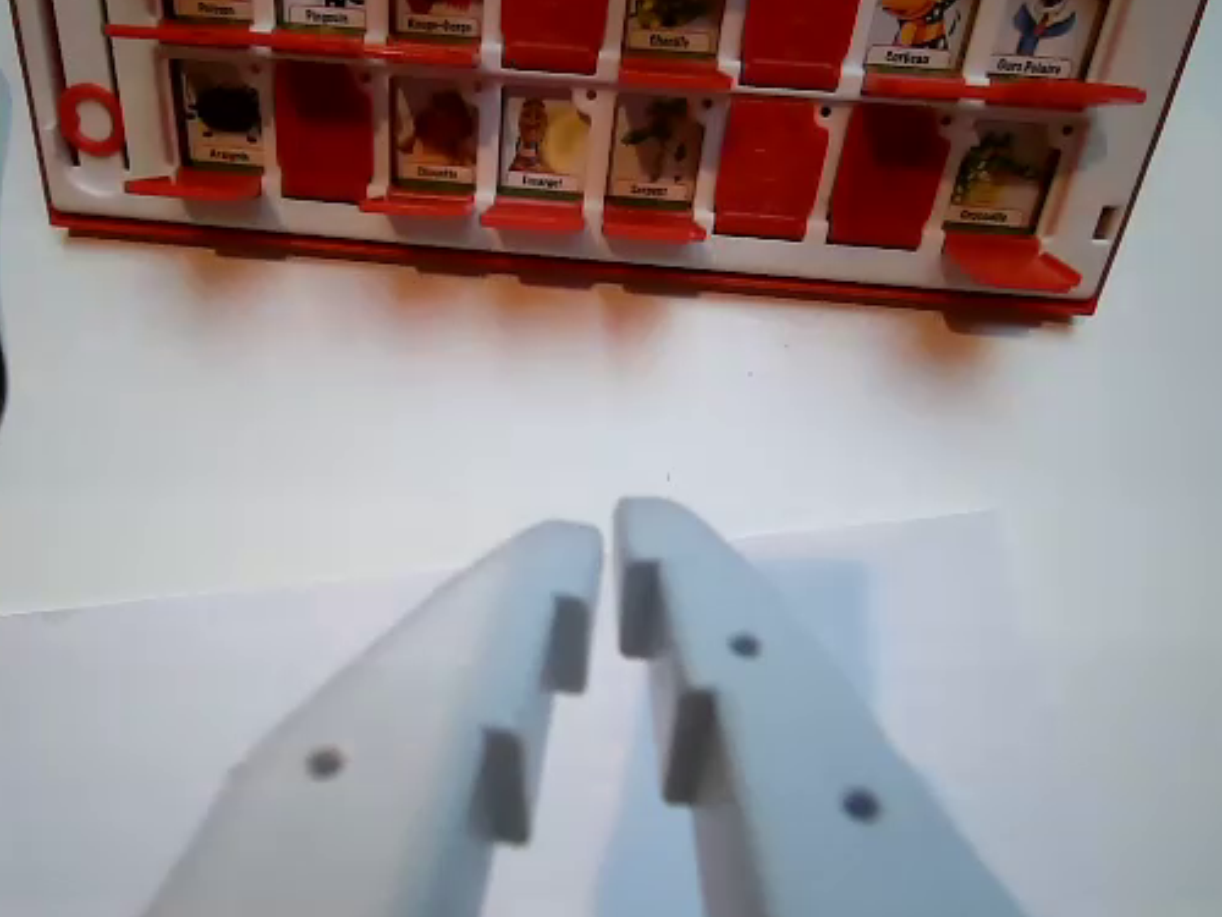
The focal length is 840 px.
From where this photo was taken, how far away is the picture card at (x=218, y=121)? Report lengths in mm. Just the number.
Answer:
240
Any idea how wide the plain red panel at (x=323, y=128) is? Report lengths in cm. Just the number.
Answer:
2.7
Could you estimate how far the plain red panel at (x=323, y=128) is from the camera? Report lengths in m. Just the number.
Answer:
0.238
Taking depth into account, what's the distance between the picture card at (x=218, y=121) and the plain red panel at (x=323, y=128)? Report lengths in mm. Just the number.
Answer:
30
